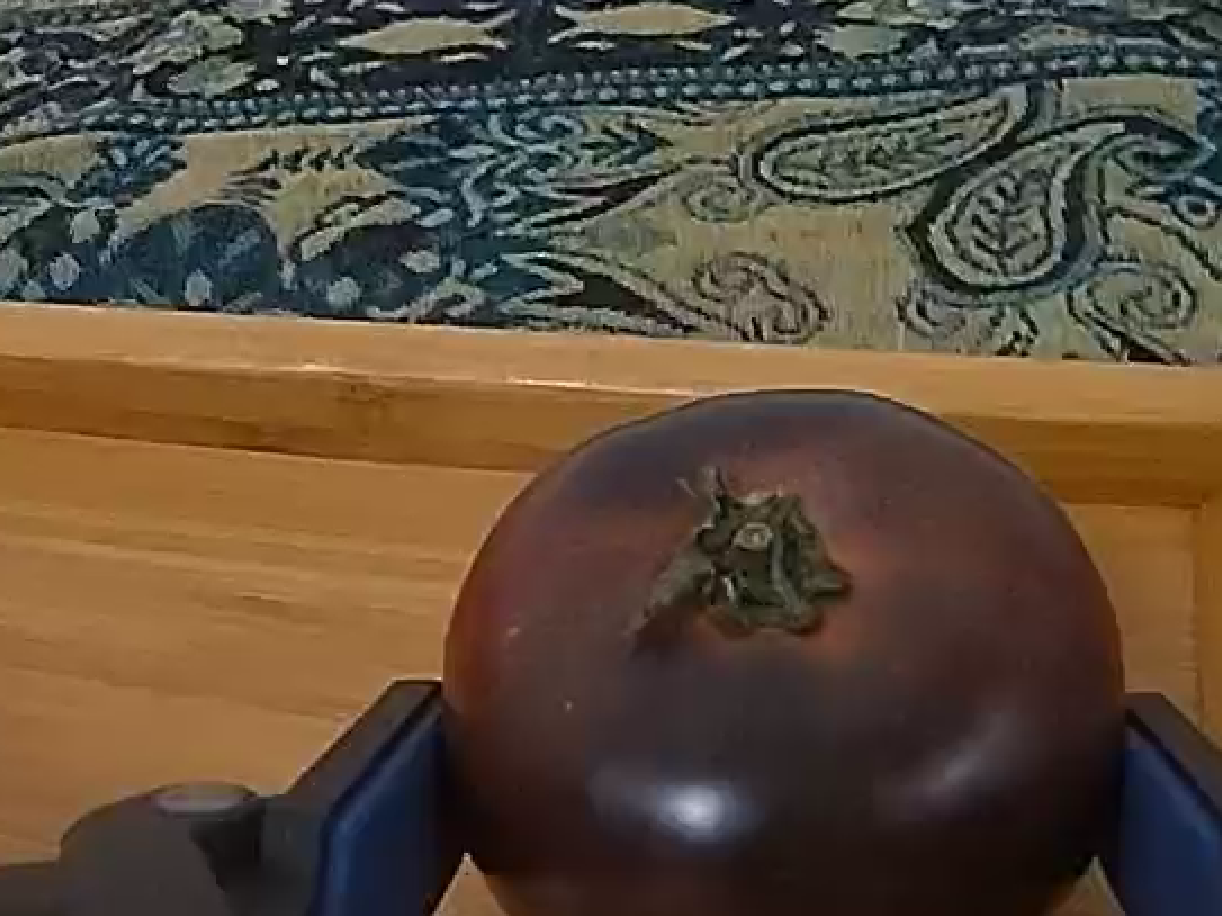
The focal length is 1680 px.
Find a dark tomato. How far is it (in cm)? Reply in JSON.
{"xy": [777, 714], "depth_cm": 11.6}
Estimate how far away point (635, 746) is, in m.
0.117
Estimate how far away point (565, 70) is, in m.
0.341
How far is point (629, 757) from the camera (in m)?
0.116
